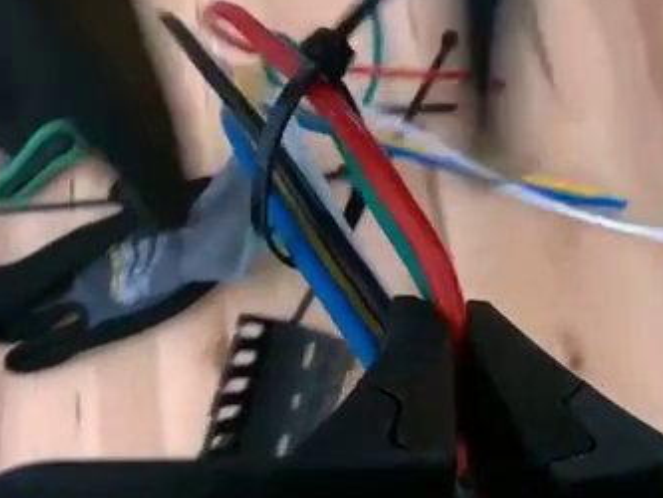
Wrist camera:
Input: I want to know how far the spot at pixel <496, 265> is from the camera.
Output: ~326 millimetres.
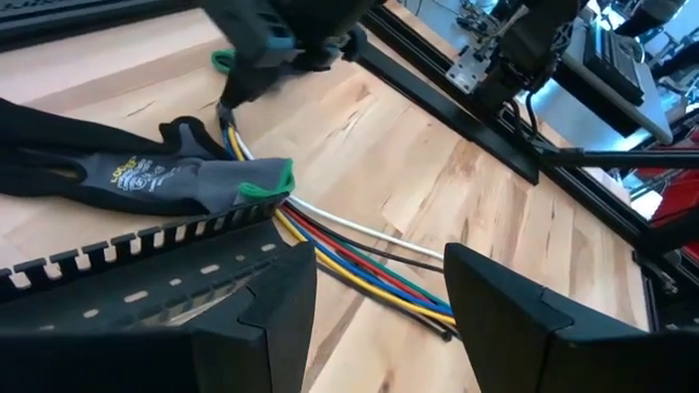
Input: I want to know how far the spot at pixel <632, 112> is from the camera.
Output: ~773 millimetres.
